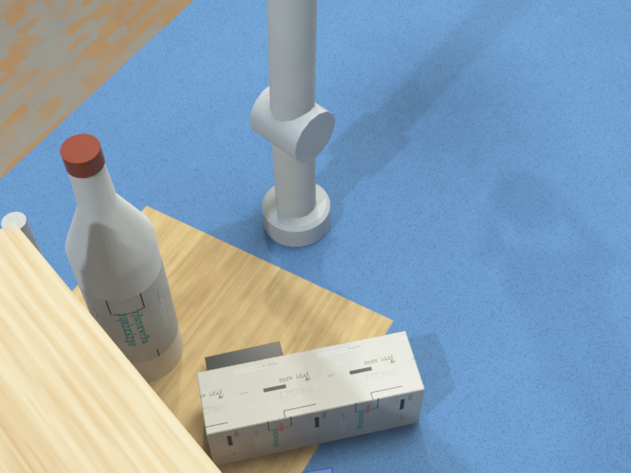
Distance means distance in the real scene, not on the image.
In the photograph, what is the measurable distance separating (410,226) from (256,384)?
0.289 metres

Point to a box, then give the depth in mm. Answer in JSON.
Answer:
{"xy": [310, 397], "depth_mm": 800}

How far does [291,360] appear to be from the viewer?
0.823 metres

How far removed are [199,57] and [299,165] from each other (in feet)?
1.137

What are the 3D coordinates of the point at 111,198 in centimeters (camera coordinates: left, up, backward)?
(16.1, 3.0, -70.8)

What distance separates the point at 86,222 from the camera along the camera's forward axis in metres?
0.716

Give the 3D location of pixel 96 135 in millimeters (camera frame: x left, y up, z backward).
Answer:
(267, 124, -1092)

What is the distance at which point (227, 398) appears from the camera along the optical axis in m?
0.801

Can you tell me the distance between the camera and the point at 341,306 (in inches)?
36.98

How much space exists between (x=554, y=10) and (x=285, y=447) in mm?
727

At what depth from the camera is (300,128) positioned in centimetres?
84.3

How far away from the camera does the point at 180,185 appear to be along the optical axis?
41.02 inches

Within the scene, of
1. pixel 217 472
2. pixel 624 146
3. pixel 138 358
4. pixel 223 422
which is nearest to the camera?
pixel 217 472

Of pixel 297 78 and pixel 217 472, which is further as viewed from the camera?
pixel 297 78

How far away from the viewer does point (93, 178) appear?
0.679 metres

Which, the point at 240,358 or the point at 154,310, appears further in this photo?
the point at 240,358

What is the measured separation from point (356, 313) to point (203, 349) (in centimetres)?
16.2

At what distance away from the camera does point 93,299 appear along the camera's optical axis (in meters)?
0.774
